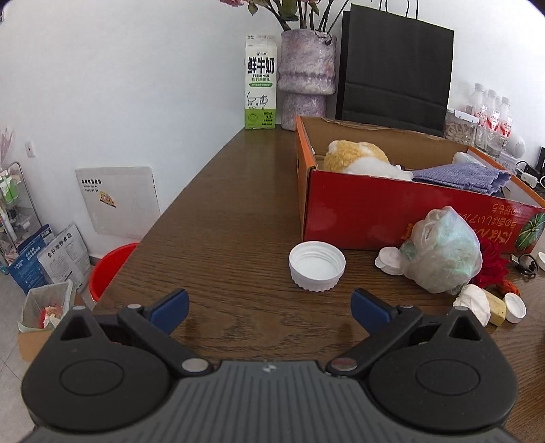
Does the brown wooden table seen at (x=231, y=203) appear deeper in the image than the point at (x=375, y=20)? Nope.
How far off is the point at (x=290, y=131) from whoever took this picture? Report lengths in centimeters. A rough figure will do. 56cm.
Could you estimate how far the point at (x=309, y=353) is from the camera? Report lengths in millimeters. 137mm.
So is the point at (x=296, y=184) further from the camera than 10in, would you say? Yep.
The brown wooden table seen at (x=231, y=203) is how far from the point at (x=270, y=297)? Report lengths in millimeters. 135mm.
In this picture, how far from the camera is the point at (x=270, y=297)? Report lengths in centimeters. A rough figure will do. 17cm.
